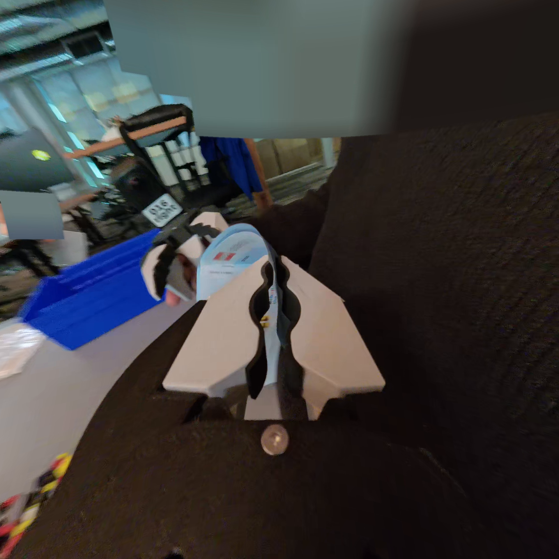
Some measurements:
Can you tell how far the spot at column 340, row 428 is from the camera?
5.2 cm
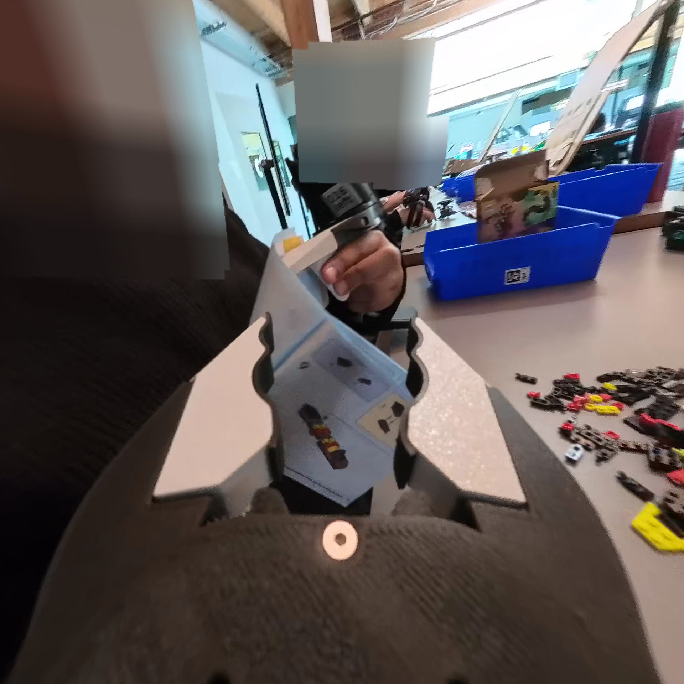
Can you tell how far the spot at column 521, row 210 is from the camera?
57.4 cm
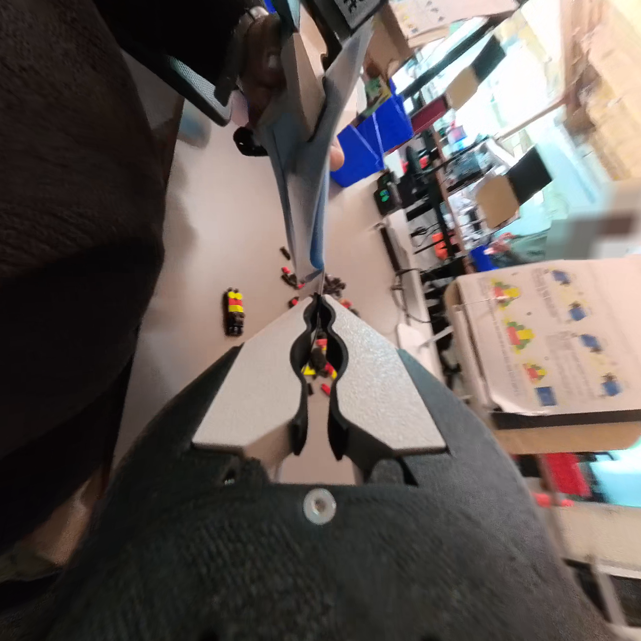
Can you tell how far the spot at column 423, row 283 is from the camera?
281.5 cm
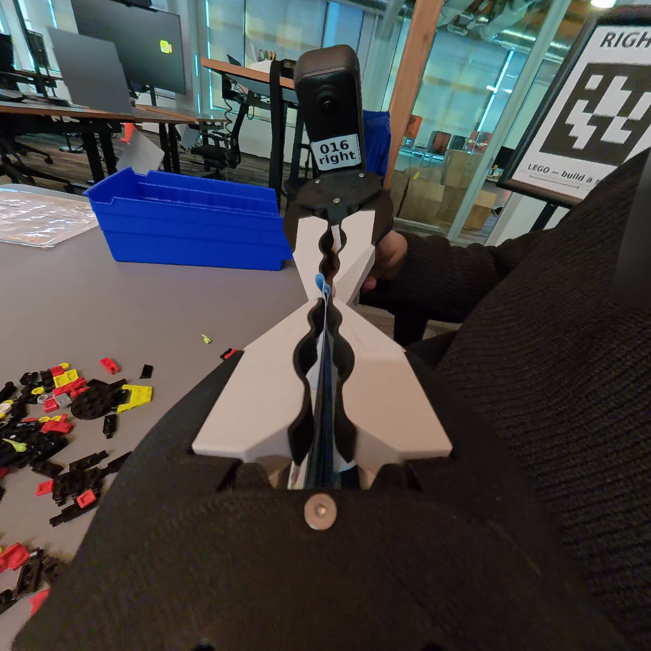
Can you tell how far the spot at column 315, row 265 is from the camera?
18.9 cm
